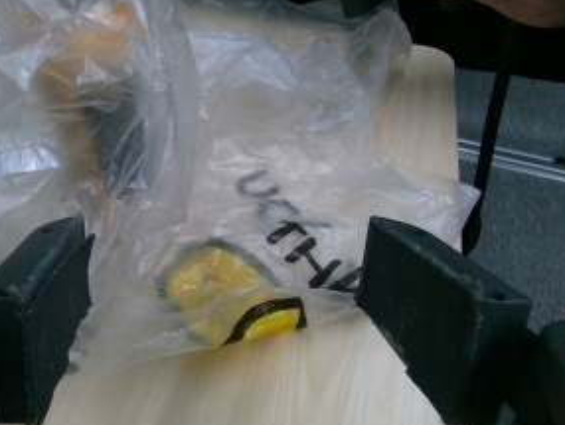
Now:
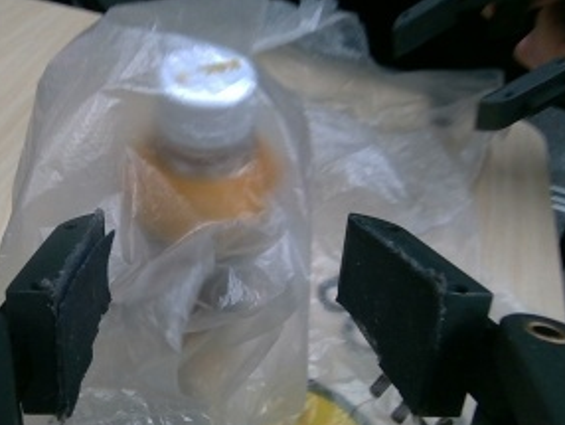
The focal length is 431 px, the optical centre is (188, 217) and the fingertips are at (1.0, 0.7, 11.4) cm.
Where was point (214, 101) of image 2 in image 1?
out of view
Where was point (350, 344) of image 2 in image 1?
[256, 213]
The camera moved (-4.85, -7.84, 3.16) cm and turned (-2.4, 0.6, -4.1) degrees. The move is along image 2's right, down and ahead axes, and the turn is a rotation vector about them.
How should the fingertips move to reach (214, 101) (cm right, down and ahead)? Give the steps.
Same point in image 1: out of view, so can't triangulate
Depth by eye ≈ 11.6 cm
Right of the camera = (x - centre x) · depth / focal length = (214 - 188) · 11.6 / 431 = 0.7 cm
Down from the camera = (y - centre y) · depth / focal length = (101 - 217) · 11.6 / 431 = -3.1 cm
From the fingertips = (right, down, depth) - fingertips = (0.7, -3.1, 11.6) - (1.0, 0.7, 11.4) = (-0.3, -3.8, 0.2) cm
Between the fingers? no
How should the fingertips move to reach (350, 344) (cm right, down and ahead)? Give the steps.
Same point in image 1: (256, 213)
Lens distortion: small
Without the rotation = (256, 213) rotated by (2.4, -0.6, 4.1) degrees = (252, 200)
Shift in y = 200 - 344 = -144 px
Pixels from centre = 200 - 217 = -17 px
Depth = (focal length · move down - pixels from centre · move ahead) / shift = (431 · (-7.84) - (-17) · 3.16) / (-144) = (-3379.04 - (-53.72)) / (-144) = -3325.32 / (-144) = 23.1 cm
Right of the camera = (x - centre x) · depth / focal length = (350 - 188) · 23.1 / 431 = 8.7 cm
Down from the camera = (y - centre y) · depth / focal length = (344 - 217) · 23.1 / 431 = 6.8 cm
From the fingertips = (right, down, depth) - fingertips = (8.7, 6.8, 23.1) - (1.0, 0.7, 11.4) = (7.7, 6.1, 11.7) cm
Between the fingers? no
